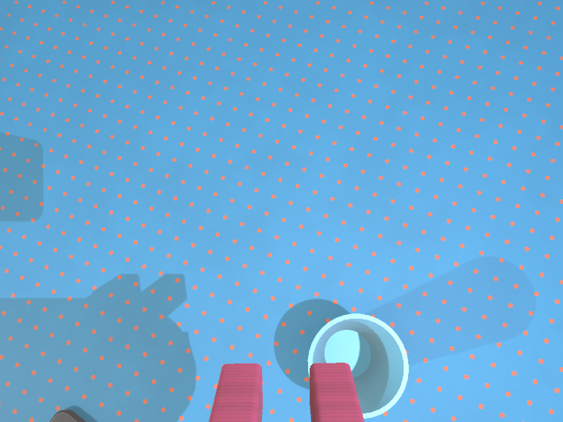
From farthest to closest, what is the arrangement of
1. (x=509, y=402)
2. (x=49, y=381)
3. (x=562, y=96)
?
1. (x=562, y=96)
2. (x=49, y=381)
3. (x=509, y=402)

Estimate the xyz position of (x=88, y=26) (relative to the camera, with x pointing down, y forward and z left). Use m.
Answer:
(-0.200, 0.491, 0.210)

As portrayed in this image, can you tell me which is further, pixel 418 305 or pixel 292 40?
pixel 292 40

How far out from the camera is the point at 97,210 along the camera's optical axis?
441 mm

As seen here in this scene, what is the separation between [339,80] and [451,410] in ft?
1.049

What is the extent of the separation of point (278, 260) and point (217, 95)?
18.0cm

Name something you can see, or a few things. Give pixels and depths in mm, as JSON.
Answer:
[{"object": "cup", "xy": [365, 359], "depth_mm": 388}]

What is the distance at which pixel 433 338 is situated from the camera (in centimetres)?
39.1

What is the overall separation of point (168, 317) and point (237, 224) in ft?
0.346

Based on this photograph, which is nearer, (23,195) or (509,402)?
(509,402)

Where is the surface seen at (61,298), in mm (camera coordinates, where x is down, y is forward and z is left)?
(83, 423, 207)

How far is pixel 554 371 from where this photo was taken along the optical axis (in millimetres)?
378

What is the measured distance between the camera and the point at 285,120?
0.448m

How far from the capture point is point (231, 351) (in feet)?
1.316

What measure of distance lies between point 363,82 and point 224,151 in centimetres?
15.5

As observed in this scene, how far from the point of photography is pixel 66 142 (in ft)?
1.511

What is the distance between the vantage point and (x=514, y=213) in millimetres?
411

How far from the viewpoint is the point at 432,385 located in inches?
15.07
